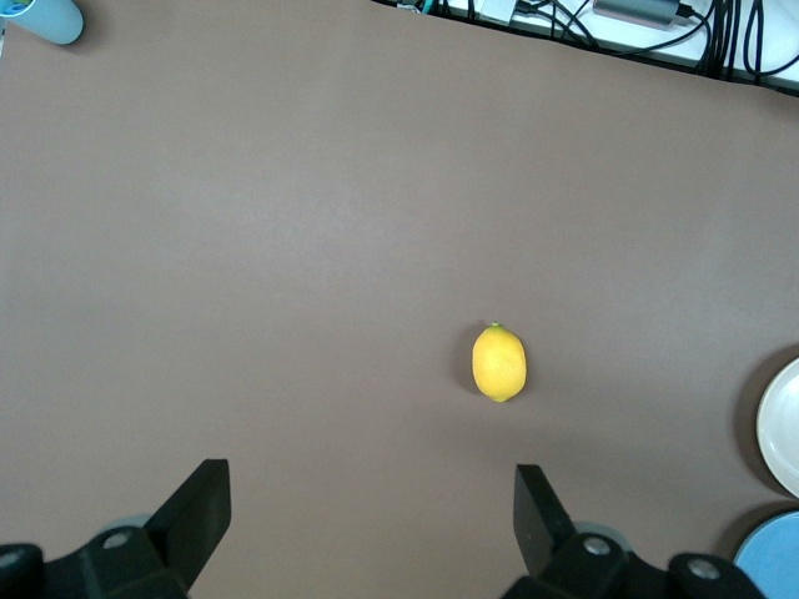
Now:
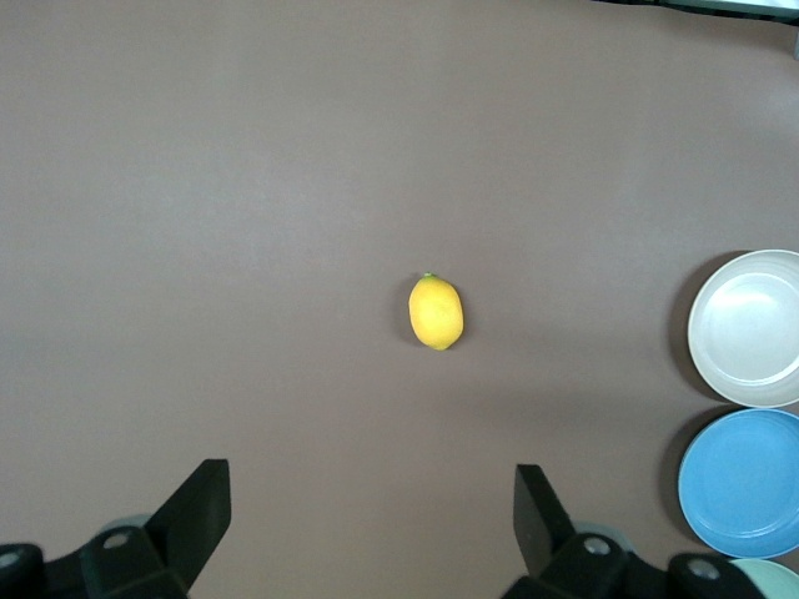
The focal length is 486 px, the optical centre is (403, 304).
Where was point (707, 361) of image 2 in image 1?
[774, 450]
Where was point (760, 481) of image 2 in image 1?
out of view
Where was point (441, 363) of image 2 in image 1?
[496, 414]
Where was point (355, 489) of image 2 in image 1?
[391, 530]
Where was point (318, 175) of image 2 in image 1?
[399, 212]
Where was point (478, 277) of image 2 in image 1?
[545, 333]
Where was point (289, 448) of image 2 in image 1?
[331, 478]
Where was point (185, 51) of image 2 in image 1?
[287, 80]
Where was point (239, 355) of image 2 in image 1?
[295, 377]
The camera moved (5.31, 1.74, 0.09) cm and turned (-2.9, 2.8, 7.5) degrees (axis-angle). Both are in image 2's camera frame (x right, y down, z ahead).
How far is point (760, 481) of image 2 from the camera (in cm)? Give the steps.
Same point in image 1: out of view, so can't triangulate
Estimated depth ≈ 62.0 cm
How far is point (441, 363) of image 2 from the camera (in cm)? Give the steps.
Same point in image 1: (496, 414)
Lens distortion: small
With the camera's turn undone = (496, 414) rotated by (2.9, -2.8, -7.5) degrees = (483, 376)
Parallax in x = 483 - 441 = 42 px
Pixels from centre = 483 - 403 = 80 px
Depth = (focal length * move right - pixels from centre * move ahead) / parallax = (486 * 5.31 - 80 * 0.09) / 42 = (2580.66 - 7.2) / 42 = 2573.46 / 42 = 61.3 cm
